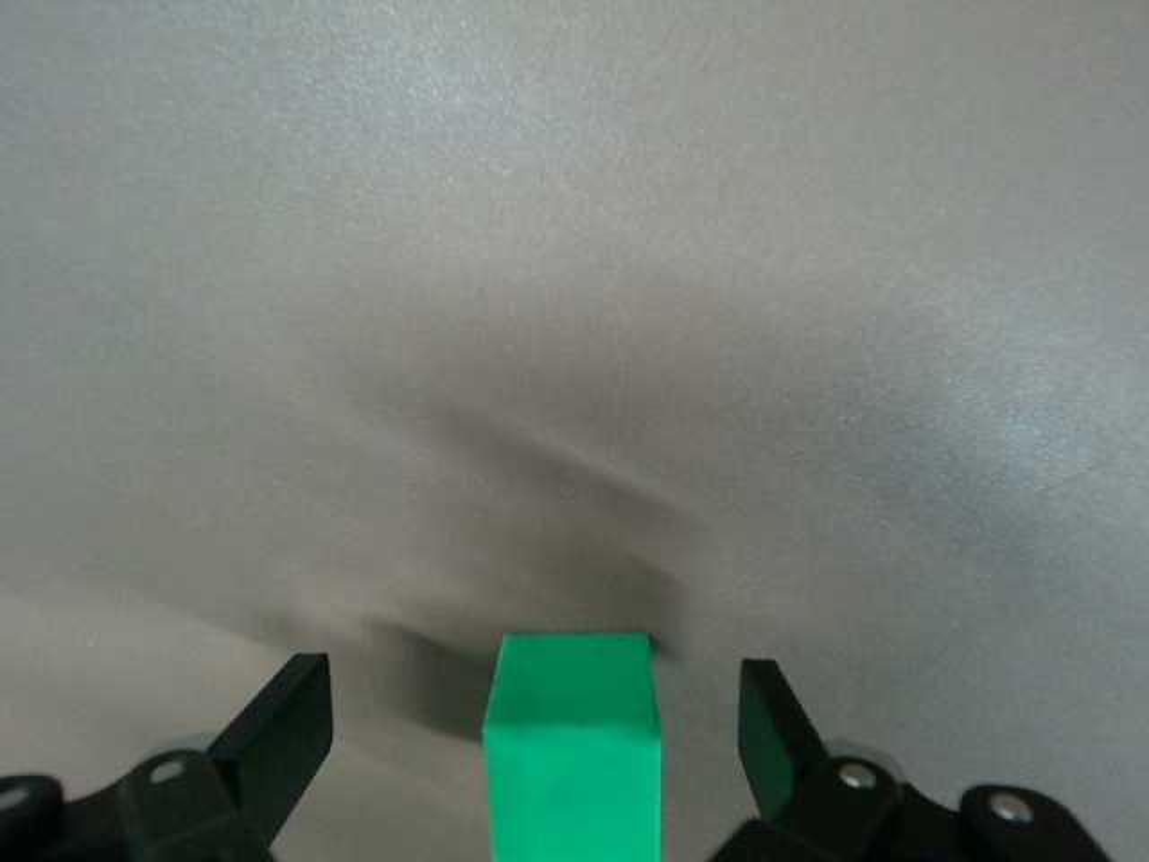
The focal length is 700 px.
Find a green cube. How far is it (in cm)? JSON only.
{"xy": [571, 737], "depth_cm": 11.8}
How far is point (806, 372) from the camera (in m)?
0.141
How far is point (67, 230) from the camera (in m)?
0.138
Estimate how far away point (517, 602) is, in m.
0.155
